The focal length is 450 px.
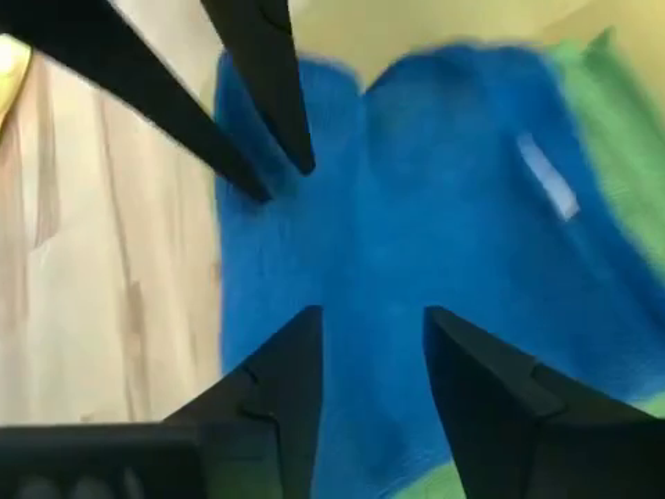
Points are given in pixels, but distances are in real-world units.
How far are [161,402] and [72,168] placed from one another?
18.8cm

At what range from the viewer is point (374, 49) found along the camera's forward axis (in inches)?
8.50

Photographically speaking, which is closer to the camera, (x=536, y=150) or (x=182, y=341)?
(x=536, y=150)

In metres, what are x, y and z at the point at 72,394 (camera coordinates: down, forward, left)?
(0.090, 0.280, 0.161)

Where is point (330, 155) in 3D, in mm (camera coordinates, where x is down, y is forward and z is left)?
(-35, 168, 1)

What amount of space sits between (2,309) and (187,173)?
19.8 cm

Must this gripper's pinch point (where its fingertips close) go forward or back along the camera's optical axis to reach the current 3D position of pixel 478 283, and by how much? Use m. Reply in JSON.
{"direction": "forward", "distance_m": 0.046}

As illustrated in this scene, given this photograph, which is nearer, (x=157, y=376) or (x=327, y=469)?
(x=327, y=469)

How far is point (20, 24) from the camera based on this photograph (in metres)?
0.081

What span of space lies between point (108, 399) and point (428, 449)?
0.659ft

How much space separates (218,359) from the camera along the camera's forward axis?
0.230 metres

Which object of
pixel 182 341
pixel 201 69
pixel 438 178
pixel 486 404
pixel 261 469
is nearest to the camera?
pixel 261 469

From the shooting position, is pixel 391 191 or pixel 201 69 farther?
pixel 201 69

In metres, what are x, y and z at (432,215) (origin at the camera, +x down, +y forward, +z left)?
(-0.012, 0.164, -0.037)

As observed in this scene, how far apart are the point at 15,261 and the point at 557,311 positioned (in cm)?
36.7

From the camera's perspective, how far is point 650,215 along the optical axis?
0.469ft

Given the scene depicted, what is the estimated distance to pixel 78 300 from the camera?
295mm

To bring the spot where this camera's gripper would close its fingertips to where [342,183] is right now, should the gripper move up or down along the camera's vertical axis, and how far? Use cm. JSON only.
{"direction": "up", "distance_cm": 4.2}

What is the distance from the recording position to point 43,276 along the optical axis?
12.56 inches

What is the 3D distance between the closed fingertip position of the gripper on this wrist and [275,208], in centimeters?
6.4

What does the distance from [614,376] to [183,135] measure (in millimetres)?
141

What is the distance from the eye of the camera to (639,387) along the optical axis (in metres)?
0.132

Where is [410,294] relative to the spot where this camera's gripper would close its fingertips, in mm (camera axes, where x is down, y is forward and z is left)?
(-2, 51, -15)

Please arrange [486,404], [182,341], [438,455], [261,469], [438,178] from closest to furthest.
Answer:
[261,469] < [486,404] < [438,455] < [438,178] < [182,341]

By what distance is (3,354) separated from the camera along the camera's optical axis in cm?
32.5

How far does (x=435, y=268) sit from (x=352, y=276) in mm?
32

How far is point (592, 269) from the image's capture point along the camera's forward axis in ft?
0.474
